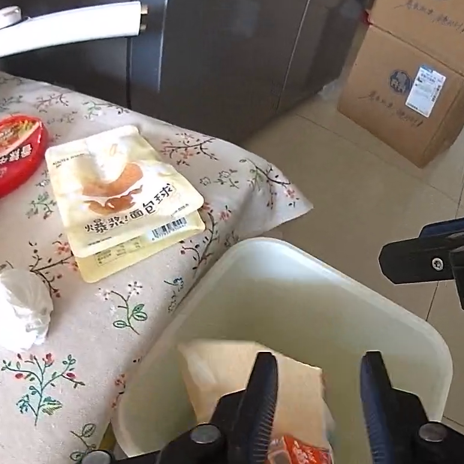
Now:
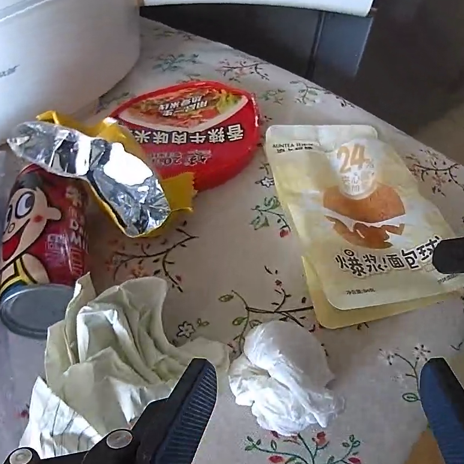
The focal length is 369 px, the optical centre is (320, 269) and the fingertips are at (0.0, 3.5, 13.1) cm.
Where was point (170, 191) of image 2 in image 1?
out of view
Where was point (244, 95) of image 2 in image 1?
[38, 121]
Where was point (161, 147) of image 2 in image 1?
out of view
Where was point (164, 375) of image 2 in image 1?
out of view
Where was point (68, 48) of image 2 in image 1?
out of view
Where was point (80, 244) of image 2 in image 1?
out of view
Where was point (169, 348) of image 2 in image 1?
out of view
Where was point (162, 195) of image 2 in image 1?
out of view
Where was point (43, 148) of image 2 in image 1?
out of view
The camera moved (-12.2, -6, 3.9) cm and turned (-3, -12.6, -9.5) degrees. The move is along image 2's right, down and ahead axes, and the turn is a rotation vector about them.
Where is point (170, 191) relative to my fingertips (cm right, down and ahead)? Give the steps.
In image 1: out of view, so can't triangulate
Depth: about 19.1 cm
Right of the camera: about -8.4 cm
Down from the camera: about -4.4 cm
From the fingertips = (right, down, depth) - fingertips = (-8.4, -4.4, 19.1) - (0.0, 3.5, 13.1) = (-8.4, -7.9, 6.0) cm
Between the fingers? no
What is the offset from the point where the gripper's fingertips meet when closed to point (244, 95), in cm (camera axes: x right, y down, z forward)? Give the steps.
In image 1: (38, 121)
Lens distortion: too large to triangulate
Depth: about 25.1 cm
Right of the camera: about -5.7 cm
Down from the camera: about -13.1 cm
From the fingertips = (right, down, depth) - fingertips = (-5.7, -13.1, 25.1) - (0.0, 3.5, 13.1) = (-5.7, -16.6, 12.0) cm
Between the fingers? no
